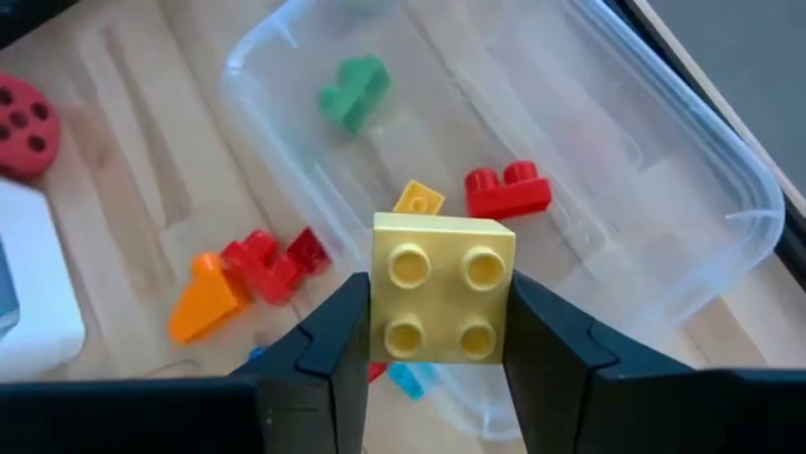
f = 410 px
**Can you tell me if the red two-stud block at column 499, row 202 is right or left of the green block at column 348, row 100 in this shot?
[A] right [B] left**
A

**Quick check: is the green block at column 348, row 100 narrow enough for fingers that open to 9.7 centimetres?
[A] No [B] Yes**
B

**Taking the pale yellow block at column 443, row 257 as the reference, is the green block at column 348, row 100 closer or farther from the camera's point of view?
[A] farther [B] closer**
A

**If someone slid the pale yellow block at column 443, row 257 over to the green block at column 348, row 100, would it travel up or down in the frame?
[A] down [B] up**
B

**With the camera as the reference point, is the red two-stud block at column 499, row 202 closer or farther than the pale yellow block at column 443, row 257?
[A] closer [B] farther**
B

**Measured from the green block at column 348, row 100, is the red two-stud block at column 499, row 202 up or down in the camera frame?
[A] down [B] up**
A

